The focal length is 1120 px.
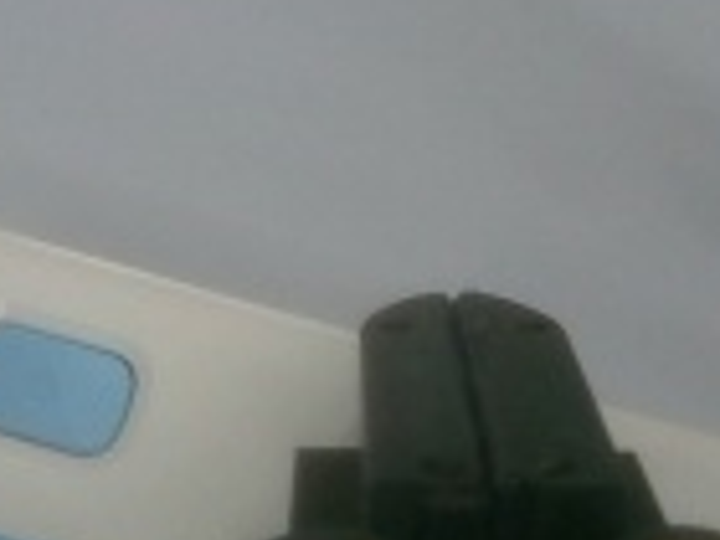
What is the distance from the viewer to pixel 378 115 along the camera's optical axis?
0.537ft

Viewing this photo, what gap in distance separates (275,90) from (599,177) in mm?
49

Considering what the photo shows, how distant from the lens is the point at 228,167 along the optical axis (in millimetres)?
159

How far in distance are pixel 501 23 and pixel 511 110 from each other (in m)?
0.015

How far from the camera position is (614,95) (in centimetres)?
16.7

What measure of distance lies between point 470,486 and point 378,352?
3.3 cm

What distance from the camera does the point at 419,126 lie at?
0.163 meters

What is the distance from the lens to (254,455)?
115mm

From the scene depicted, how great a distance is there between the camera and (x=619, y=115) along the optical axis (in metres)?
0.166

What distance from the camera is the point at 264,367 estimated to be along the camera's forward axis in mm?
118

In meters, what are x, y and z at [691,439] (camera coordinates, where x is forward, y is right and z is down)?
(0.118, 0.035, 0.018)

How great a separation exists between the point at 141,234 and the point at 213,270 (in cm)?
1.1

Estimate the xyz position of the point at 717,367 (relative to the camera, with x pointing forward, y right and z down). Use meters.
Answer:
(0.153, 0.049, 0.013)

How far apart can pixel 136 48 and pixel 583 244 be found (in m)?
0.071

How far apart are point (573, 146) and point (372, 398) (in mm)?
86

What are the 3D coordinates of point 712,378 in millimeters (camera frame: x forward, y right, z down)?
(152, 48, 15)

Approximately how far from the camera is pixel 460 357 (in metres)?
0.094

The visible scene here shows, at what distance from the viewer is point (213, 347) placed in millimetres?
119
